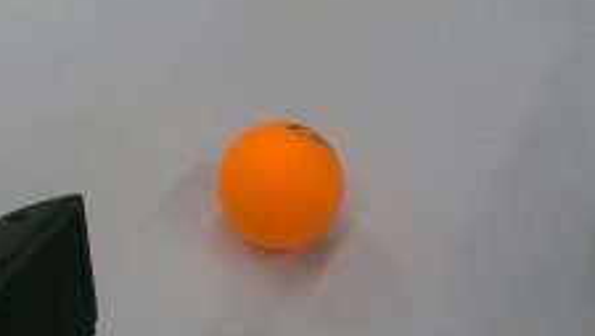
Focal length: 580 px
point x=40, y=168 vs the ball seen at x=281, y=183 nearer camera	The ball seen at x=281, y=183
point x=543, y=173 camera distance	0.236 meters
farther from camera (point x=284, y=117 vs point x=461, y=281)	Point x=284, y=117
